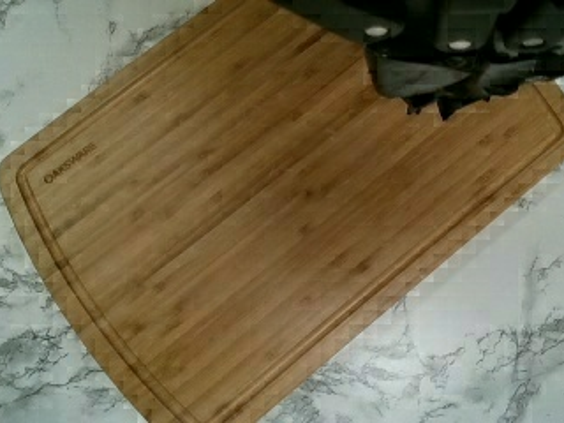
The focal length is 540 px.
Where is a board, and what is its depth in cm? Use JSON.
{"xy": [244, 230], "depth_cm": 42.7}
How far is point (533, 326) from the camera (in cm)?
42.0
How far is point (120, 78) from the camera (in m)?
0.464
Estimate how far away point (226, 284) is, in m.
0.419
